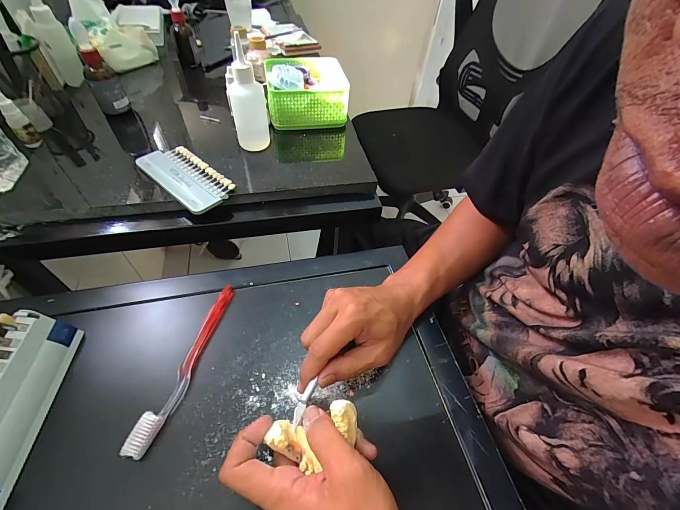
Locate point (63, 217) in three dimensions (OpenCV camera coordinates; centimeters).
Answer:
(-34.8, -4.7, 39.3)

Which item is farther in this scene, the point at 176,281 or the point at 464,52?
the point at 464,52

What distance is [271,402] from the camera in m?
0.325

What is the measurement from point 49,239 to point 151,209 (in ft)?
0.379

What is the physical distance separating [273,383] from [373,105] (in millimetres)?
2062

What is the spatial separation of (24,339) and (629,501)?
521 mm

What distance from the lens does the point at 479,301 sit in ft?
1.299

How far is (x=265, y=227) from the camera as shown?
0.434m

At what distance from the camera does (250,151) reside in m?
0.485

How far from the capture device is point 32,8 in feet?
1.788

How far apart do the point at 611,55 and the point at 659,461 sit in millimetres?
280

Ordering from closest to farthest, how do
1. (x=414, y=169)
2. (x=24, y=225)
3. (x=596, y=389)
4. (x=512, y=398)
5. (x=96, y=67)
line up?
(x=596, y=389) → (x=512, y=398) → (x=24, y=225) → (x=96, y=67) → (x=414, y=169)

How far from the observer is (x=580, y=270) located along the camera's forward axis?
0.243 meters

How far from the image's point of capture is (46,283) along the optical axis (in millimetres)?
591

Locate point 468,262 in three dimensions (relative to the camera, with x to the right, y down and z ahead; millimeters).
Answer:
(174, 11, 423)

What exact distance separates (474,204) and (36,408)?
0.545 meters

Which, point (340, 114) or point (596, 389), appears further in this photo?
point (340, 114)

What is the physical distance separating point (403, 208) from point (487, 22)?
29.89 inches

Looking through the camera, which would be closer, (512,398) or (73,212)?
(512,398)

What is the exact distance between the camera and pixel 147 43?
26.68 inches

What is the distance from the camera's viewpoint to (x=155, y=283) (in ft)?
1.321

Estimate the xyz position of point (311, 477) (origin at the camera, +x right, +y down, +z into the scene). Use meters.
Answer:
(-0.021, 0.164, 0.230)

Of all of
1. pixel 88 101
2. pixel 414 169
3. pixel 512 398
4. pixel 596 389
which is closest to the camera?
pixel 596 389
